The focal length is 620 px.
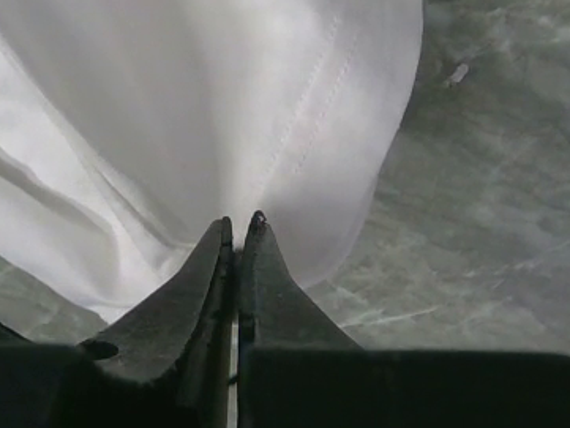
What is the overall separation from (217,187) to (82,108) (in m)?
0.06

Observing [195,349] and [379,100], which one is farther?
[379,100]

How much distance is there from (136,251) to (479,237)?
13.7 cm

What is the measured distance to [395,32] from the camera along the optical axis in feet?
0.59

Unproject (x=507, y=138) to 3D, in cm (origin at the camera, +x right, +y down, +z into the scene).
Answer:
(6.9, -2.4, 19.4)

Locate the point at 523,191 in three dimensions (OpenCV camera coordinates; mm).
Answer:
(77, -7, 204)

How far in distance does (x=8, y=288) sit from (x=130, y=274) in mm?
109

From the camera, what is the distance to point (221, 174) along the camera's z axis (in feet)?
0.75

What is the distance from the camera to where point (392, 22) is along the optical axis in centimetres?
17.8

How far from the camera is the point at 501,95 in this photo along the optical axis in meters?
0.18

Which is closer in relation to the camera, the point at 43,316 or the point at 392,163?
the point at 392,163

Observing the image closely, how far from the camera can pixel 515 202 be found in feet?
0.68

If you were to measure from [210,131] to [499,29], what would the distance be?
103 mm

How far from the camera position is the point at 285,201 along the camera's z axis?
0.22 metres

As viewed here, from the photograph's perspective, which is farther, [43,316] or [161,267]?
[43,316]

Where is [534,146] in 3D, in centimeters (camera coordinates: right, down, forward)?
(7.7, -2.1, 19.2)

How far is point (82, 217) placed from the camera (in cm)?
26.4

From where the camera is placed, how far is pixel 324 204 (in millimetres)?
214

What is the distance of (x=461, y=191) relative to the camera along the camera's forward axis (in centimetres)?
21.1

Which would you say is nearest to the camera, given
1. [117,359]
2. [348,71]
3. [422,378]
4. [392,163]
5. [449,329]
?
[422,378]

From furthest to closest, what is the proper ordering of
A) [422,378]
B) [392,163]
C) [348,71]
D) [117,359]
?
1. [392,163]
2. [348,71]
3. [117,359]
4. [422,378]

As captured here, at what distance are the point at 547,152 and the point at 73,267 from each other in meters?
0.20

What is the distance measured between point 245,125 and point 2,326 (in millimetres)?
240
